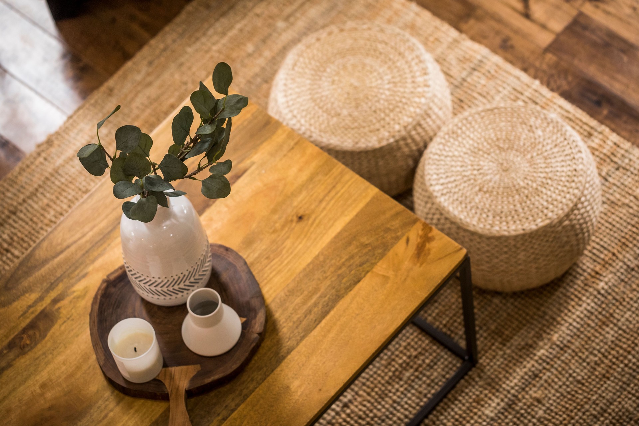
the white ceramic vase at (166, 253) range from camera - 62.9 in
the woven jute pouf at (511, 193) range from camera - 82.1 in
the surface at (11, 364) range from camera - 69.9 in
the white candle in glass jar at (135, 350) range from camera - 65.5 in
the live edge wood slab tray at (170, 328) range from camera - 69.9 in
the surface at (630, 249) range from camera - 94.2 in
